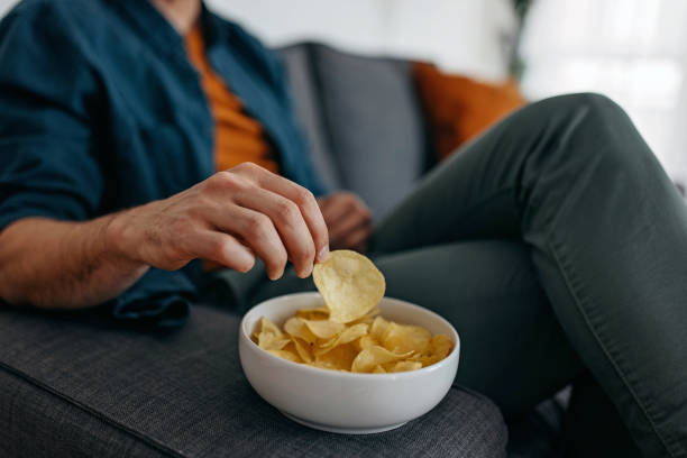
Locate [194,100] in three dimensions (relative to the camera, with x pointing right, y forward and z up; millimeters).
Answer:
(-282, 1007, 243)

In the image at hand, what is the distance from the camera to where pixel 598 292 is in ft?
2.03

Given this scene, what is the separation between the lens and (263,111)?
1.22 metres

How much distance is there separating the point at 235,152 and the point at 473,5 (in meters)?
3.10

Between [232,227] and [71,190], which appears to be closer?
[232,227]

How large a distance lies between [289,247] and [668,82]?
3547 millimetres

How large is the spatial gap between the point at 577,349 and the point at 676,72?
10.7 ft

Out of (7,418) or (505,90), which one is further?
(505,90)

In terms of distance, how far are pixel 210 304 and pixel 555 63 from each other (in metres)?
3.38

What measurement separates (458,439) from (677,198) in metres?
0.39

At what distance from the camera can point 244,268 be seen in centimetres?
47

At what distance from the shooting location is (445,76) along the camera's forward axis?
6.53ft

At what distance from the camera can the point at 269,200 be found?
1.58 feet

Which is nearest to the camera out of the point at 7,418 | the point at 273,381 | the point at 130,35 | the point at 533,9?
the point at 273,381

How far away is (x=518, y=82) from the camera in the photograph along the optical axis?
366cm

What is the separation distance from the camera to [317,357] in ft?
1.67

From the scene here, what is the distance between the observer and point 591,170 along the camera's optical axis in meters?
0.67

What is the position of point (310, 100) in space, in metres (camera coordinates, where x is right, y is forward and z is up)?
(-0.10, 1.65, 0.40)

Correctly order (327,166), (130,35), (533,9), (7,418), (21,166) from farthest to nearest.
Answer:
(533,9), (327,166), (130,35), (21,166), (7,418)

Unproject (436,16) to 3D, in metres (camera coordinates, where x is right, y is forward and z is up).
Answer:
(0.60, 3.45, 1.38)

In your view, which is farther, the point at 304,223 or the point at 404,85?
the point at 404,85

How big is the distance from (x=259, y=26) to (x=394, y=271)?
154cm

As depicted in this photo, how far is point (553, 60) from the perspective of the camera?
141 inches
